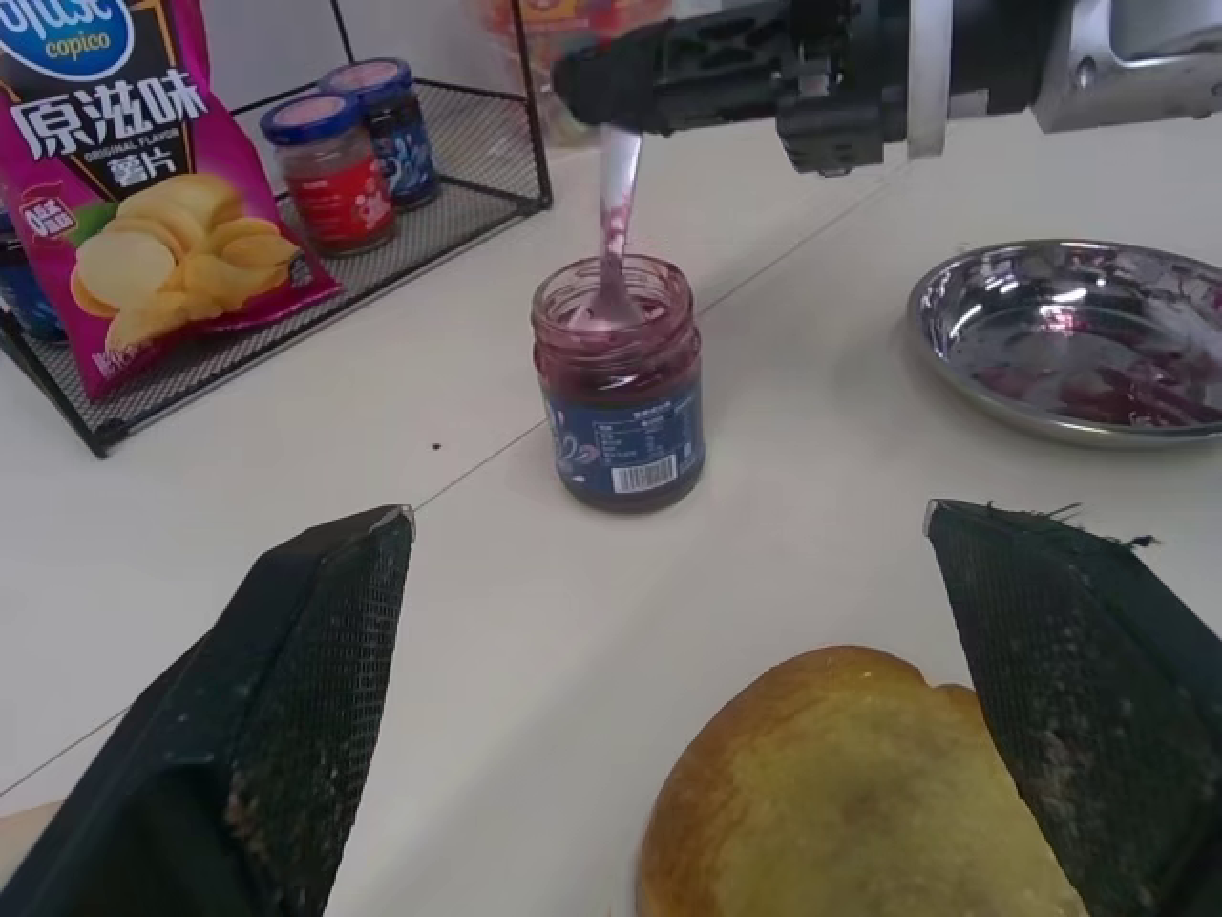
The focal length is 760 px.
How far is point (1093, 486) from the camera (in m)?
0.270
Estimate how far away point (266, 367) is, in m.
0.395
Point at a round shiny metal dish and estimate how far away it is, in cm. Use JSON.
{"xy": [1083, 342], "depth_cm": 31.9}
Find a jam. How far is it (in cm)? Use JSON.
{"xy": [621, 386], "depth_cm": 24.5}
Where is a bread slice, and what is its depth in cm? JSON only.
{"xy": [846, 791], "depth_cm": 18.1}
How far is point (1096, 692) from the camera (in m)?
0.068
